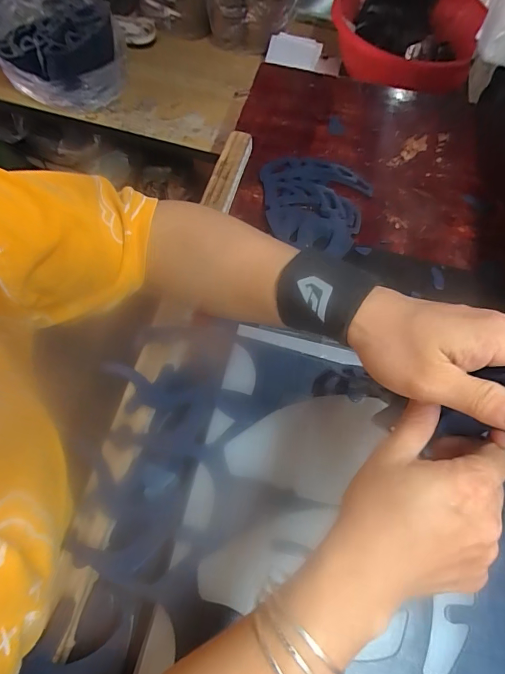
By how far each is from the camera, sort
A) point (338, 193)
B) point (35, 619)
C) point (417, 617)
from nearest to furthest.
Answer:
point (35, 619), point (417, 617), point (338, 193)

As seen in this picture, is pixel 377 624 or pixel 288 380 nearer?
pixel 377 624

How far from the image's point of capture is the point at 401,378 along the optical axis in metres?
0.204

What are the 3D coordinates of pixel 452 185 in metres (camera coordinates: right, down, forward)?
(0.302, -0.224, 0.613)

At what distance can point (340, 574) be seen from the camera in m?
0.186

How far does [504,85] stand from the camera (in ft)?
2.415

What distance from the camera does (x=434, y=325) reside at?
0.197m

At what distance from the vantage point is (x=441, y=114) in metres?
0.697

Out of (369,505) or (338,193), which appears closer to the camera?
(369,505)

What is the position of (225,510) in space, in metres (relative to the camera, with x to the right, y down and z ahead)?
(-0.023, 0.154, 0.328)

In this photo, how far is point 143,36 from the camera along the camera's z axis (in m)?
1.093

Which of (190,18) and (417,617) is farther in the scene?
(190,18)

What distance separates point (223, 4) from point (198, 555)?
1.244 m

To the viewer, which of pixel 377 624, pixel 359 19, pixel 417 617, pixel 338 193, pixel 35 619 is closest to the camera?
pixel 377 624

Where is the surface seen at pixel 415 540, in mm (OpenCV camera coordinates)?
(81, 101, 185)

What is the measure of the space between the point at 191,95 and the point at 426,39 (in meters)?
0.586

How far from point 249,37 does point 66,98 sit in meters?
0.497

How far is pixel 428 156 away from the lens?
644 millimetres

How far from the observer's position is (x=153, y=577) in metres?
0.294

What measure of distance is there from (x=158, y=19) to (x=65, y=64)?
1.194ft

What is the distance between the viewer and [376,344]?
209mm

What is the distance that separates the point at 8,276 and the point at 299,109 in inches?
23.36

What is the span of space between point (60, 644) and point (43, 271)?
292 mm
